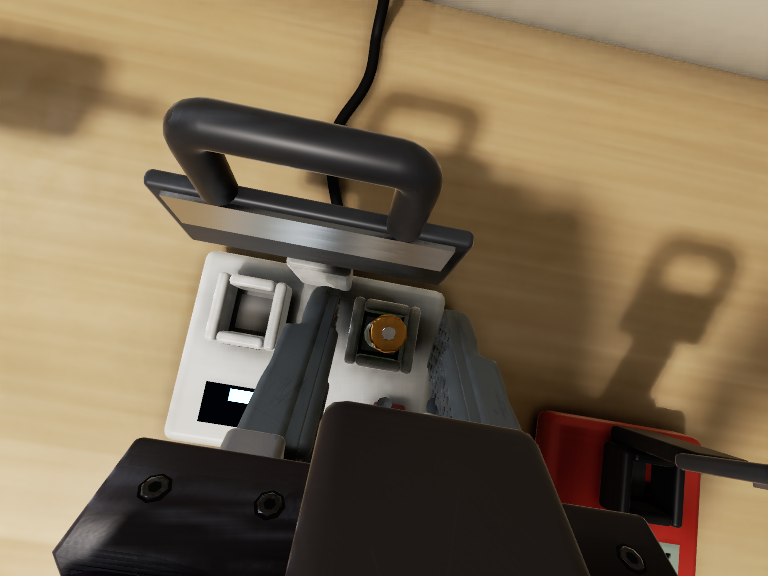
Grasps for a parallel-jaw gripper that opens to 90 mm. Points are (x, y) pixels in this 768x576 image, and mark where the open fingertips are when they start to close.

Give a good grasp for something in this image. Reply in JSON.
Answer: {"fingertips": [[320, 93], [323, 304]]}

